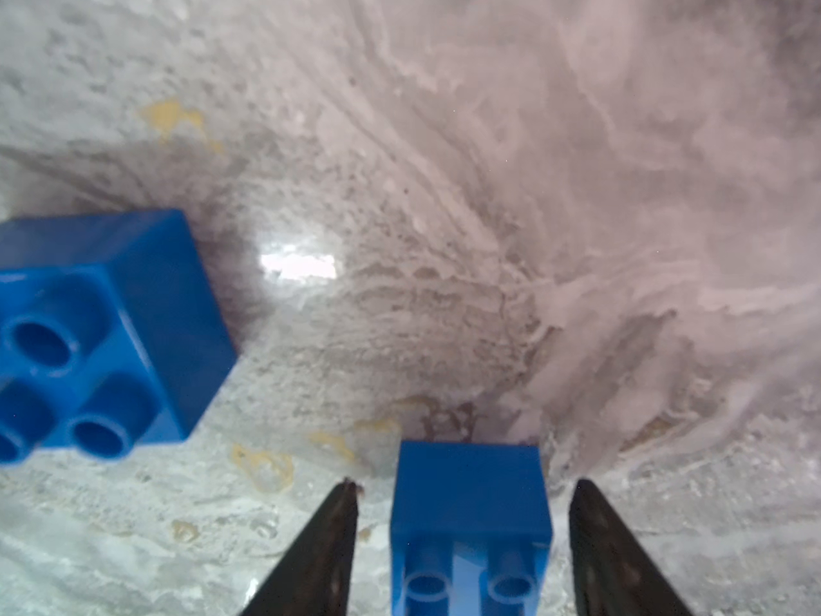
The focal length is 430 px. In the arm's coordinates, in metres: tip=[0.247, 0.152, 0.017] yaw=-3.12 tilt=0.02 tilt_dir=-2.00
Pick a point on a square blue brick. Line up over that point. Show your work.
Square blue brick: at (64, 314)
Spot straight below the gripper: (460, 507)
Error right in the image ≈ -0.051 m
Error up in the image ≈ 0.057 m
Image right, in the arm's axes = (cos(yaw), sin(yaw)) = (cos(-3.12), sin(-3.12)) = (-1.000, -0.022)
Image up, in the arm's axes = (-sin(yaw), cos(yaw)) = (0.022, -1.000)
Move = error right × image right + error up × image up = -0.051 × (-1.000, -0.022) + 0.057 × (0.022, -1.000) = (0.052, -0.056) m
New position = tip + move = (0.247, 0.152) + (0.052, -0.056) = (0.299, 0.096) m
Length of the move = √(0.052² + (-0.056)²) = 0.076 m
Lined up before moving (within 0.02 m)? 0.076 ≥ 0.02, so no
